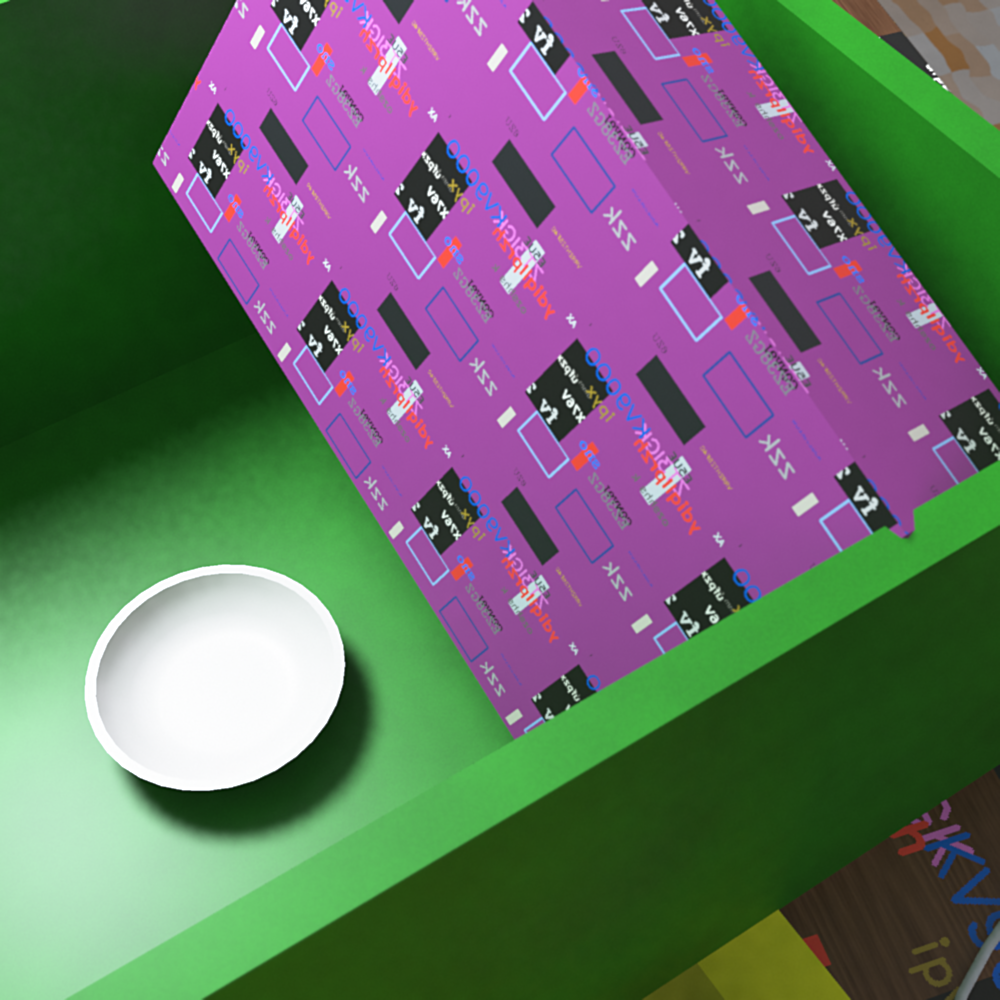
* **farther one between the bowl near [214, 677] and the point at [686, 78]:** bowl near [214, 677]
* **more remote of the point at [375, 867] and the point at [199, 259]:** point at [199, 259]
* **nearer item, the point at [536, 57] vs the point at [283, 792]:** point at [536, 57]
